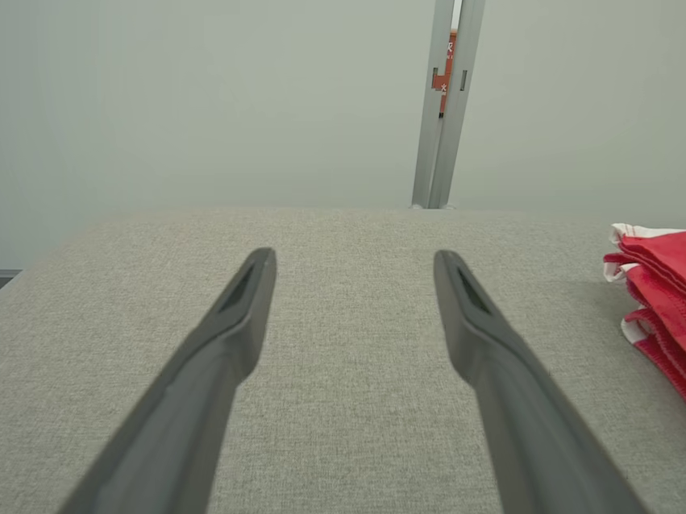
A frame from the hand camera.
Depth reading at the back wall seen at (150,84)?
[A] 0.664 m [B] 0.325 m
[A] 0.664 m

Which one is closer up, the spot at (6,117) or the spot at (654,250)?
[A] the spot at (654,250) [B] the spot at (6,117)
[A] the spot at (654,250)

So how far away from us is the spot at (104,352) in this picture?
[A] 0.547 m [B] 0.270 m
[B] 0.270 m

Depth-wise, which is further back, the spot at (406,213) or the spot at (405,400)?
[A] the spot at (405,400) [B] the spot at (406,213)
[B] the spot at (406,213)

How far off is the back wall seen at (150,84) from the spot at (405,400)?
[A] 0.685 m [B] 0.342 m
[A] 0.685 m

I need the actual distance from the spot at (104,352) to the spot at (6,117), not the on-screen one.
[A] 0.683 m [B] 1.083 m [C] 1.718 m [D] 2.723 m
[A] 0.683 m

What's nearer the camera in this picture, the spot at (358,10) or the spot at (351,476)?
[A] the spot at (358,10) [B] the spot at (351,476)
[B] the spot at (351,476)

